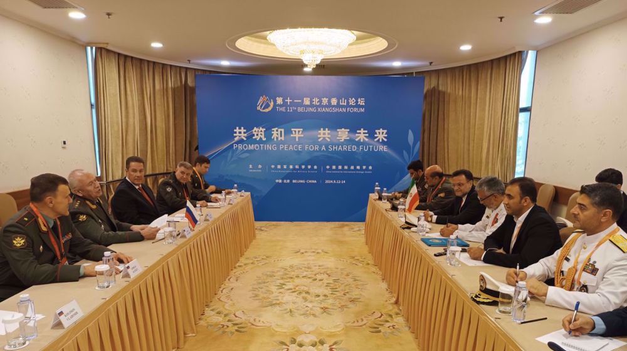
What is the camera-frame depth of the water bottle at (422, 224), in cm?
313.7
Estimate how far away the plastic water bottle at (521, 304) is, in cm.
154.8
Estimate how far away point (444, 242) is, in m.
2.789
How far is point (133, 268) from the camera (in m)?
2.018
